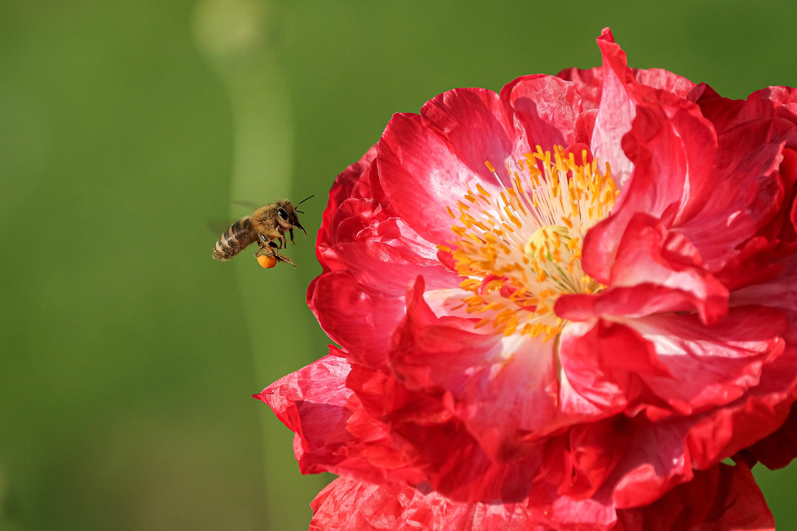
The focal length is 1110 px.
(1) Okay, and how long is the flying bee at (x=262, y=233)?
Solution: Approximately 1.5 centimeters.
